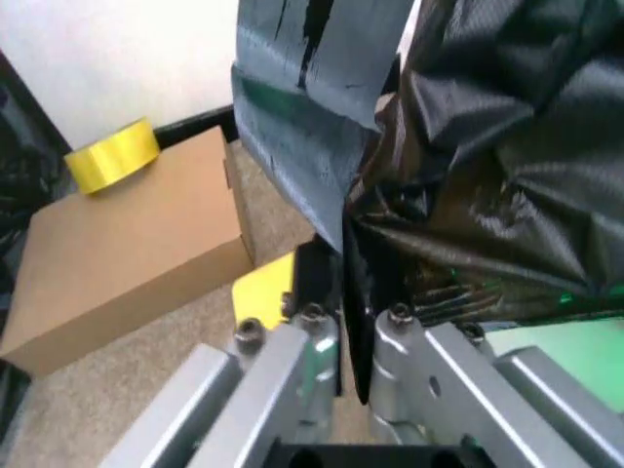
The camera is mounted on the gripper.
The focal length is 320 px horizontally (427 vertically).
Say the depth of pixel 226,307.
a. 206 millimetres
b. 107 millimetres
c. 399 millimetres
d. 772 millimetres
c.

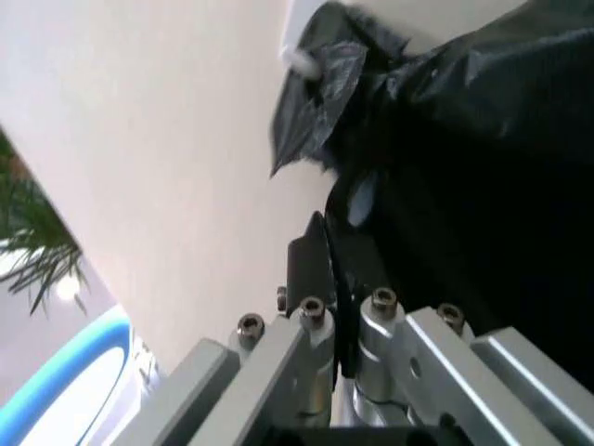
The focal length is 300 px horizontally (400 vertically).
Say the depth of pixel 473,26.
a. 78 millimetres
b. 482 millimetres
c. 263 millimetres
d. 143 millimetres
d.

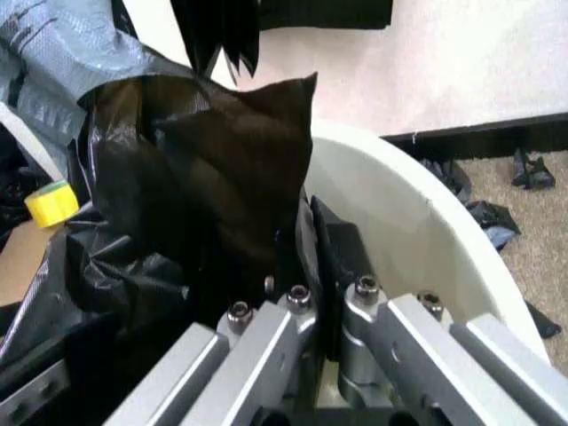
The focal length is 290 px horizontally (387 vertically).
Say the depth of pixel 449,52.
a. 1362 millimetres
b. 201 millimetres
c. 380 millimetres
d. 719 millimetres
c.

